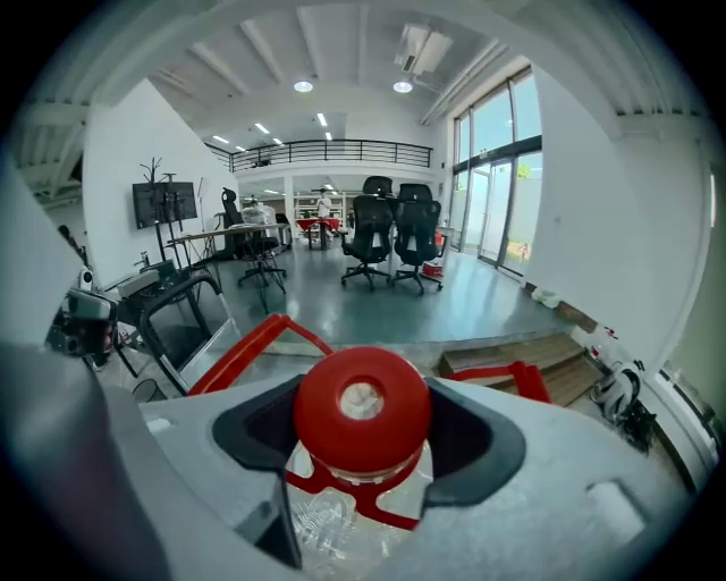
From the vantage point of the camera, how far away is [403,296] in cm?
181.8

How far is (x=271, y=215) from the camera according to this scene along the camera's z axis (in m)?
3.171

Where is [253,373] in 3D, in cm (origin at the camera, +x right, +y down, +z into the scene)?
(-74.1, 51.8, 96.1)

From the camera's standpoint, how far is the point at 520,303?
5.781ft

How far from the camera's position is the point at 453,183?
4.618m

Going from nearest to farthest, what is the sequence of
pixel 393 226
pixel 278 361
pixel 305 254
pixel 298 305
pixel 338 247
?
pixel 278 361, pixel 298 305, pixel 393 226, pixel 305 254, pixel 338 247

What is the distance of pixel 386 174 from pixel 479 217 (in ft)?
11.685

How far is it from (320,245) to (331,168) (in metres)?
3.219

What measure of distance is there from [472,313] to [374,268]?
1.486 meters

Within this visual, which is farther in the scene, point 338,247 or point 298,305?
point 338,247

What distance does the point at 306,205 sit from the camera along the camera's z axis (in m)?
5.701

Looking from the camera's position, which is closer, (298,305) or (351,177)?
(298,305)

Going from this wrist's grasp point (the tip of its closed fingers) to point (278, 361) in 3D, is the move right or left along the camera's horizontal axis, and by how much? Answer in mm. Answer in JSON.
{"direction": "left", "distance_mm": 604}

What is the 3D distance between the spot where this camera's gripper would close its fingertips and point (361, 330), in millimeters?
1193

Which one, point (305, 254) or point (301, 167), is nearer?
point (305, 254)

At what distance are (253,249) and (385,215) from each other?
60.75 inches

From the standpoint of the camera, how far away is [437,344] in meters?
1.178

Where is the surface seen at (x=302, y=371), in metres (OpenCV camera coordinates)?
(-0.412, 0.496, 1.030)

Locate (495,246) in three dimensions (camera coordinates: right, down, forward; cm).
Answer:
(302.4, -114.6, 334.9)

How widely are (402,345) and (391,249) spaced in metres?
1.234

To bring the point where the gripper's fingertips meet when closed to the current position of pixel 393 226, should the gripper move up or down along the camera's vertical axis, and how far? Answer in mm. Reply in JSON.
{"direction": "up", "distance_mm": 838}

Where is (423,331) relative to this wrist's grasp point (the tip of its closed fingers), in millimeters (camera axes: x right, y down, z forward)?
(463, 229, 1176)

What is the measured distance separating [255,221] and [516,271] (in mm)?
5194

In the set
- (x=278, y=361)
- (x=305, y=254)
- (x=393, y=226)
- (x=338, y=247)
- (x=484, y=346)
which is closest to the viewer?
(x=278, y=361)

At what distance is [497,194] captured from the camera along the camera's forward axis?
3.026 m

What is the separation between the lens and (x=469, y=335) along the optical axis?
1.237 m

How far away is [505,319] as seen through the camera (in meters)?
1.447
